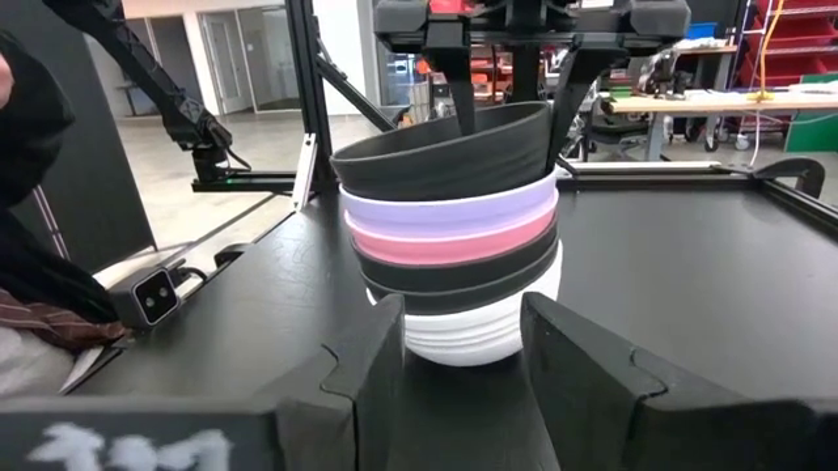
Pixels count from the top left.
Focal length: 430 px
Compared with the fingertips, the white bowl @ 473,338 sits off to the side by 2.2 centimetres to the right.
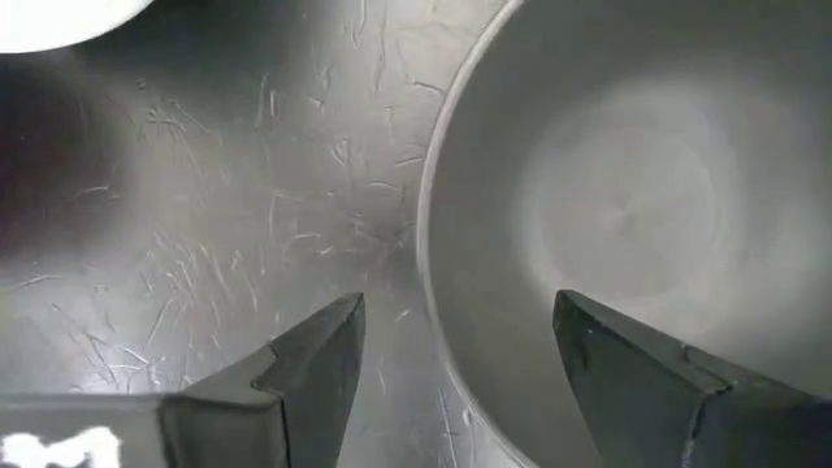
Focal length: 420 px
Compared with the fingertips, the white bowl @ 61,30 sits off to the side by 10.9 centimetres to the left.
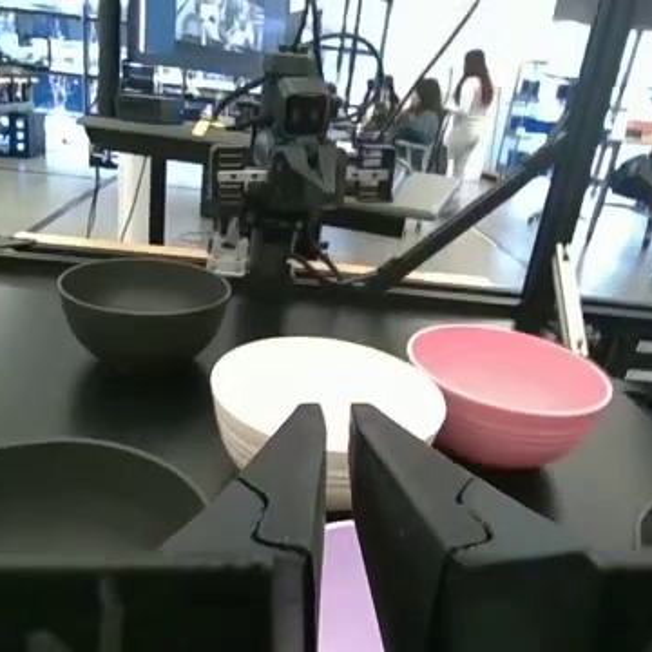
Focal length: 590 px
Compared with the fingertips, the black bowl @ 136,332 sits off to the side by 12.8 centimetres to the left.
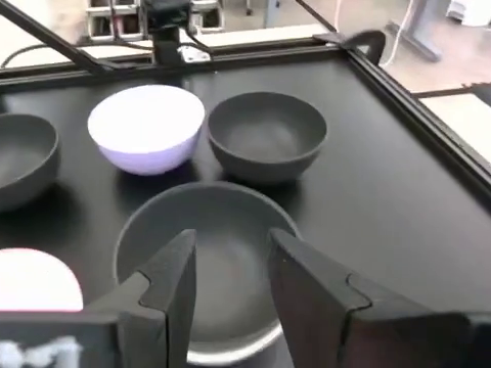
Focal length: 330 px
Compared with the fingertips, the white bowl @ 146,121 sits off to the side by 8.7 centimetres to the left.
